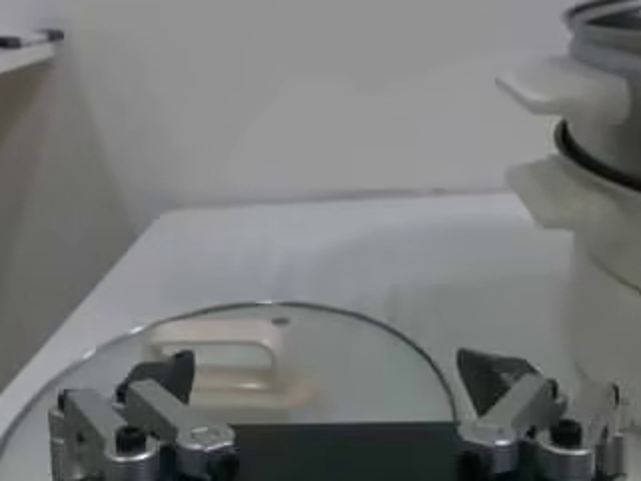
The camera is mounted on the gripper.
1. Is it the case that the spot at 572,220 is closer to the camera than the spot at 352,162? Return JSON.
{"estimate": true}
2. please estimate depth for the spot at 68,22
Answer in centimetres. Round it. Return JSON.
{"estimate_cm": 71}
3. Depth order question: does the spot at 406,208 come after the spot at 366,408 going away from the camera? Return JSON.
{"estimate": true}
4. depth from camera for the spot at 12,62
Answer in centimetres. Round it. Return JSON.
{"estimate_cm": 65}
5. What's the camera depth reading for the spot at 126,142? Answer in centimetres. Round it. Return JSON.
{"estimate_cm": 76}
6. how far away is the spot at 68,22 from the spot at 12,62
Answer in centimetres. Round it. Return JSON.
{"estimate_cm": 10}
